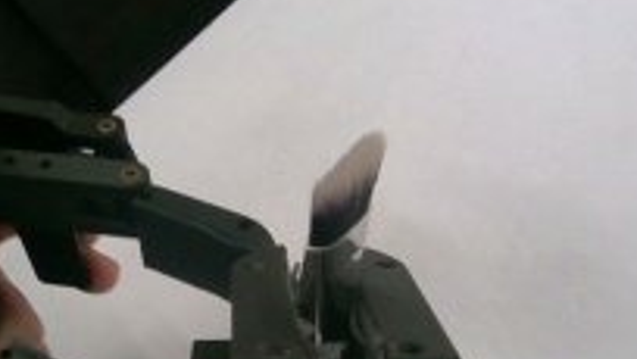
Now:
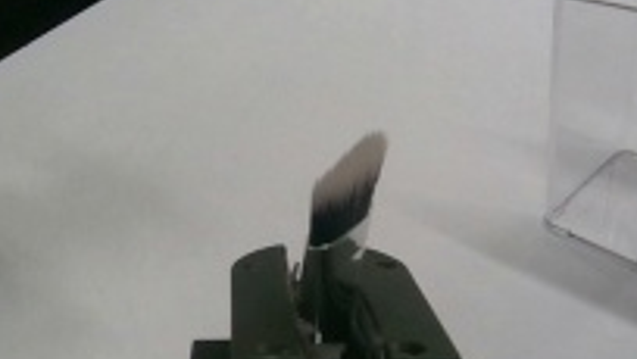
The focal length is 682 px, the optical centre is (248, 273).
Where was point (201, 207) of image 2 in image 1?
[428, 166]
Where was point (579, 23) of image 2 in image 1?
out of view
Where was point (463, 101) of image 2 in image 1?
out of view
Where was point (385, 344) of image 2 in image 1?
on the gripper
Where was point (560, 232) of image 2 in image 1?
out of view
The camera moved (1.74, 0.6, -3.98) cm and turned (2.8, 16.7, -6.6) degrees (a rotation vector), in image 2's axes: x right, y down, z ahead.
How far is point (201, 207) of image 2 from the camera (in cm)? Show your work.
In image 1: (428, 166)
Lens distortion: small
Corrected for the turn = (428, 166) rotated by (-2.8, -16.7, 6.6) degrees = (234, 212)
Disparity in x = 234 - 201 = 33 px
Pixels from centre = 234 - 248 = -14 px
Depth = (focal length * move right - pixels from centre * move ahead) / disparity = (682 * 1.74 - (-14) * (-3.98)) / 33 = (1186.68 - 55.72) / 33 = 1130.96 / 33 = 34.3 cm
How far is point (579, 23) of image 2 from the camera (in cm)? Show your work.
In image 1: out of view, so can't triangulate
Depth by eye ≈ 20.5 cm
